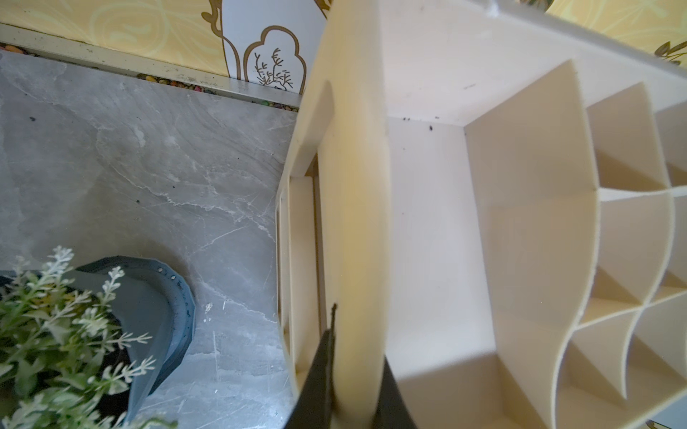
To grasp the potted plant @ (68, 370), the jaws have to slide left.
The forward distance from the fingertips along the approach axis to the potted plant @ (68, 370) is 1.2 centimetres.
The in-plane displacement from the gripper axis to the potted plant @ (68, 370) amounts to 14.1 centimetres to the left and 3.6 centimetres down.
